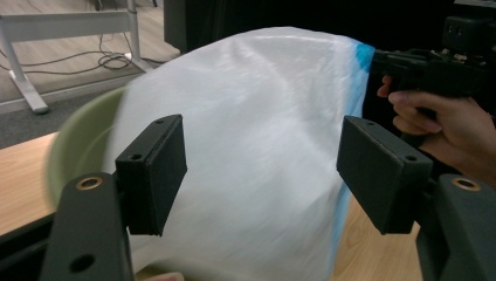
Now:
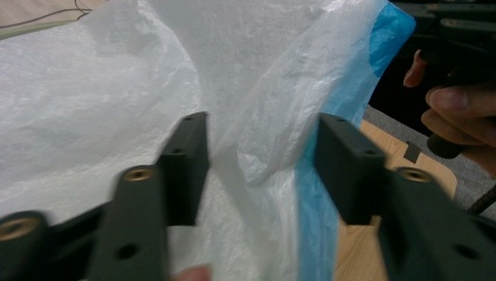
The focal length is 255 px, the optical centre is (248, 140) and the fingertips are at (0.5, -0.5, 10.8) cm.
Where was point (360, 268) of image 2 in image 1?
[359, 275]
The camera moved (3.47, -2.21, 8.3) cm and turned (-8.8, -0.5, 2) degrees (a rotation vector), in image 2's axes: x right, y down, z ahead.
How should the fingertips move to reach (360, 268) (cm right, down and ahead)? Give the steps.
Match in image 1: (359, 275)
Lens distortion: small
Corrected for the turn = (359, 275) rotated by (8.8, 0.5, -2) degrees = (358, 225)
Disparity in y = 225 - 268 = -43 px
Pixels from centre = 225 - 140 = 85 px
Depth = (focal length × move down - pixels from centre × move ahead) / disparity = (255 × (-2.21) - 85 × 8.3) / (-43) = (-563.55 - 705.5) / (-43) = -1269.05 / (-43) = 29.5 cm
Right of the camera ≈ 13.2 cm
Down from the camera ≈ 15.0 cm
From the fingertips = (right, down, depth) - fingertips = (13.2, 15.0, 29.5) - (0.5, -0.5, 10.8) = (12.7, 15.5, 18.7) cm
Between the fingers? no
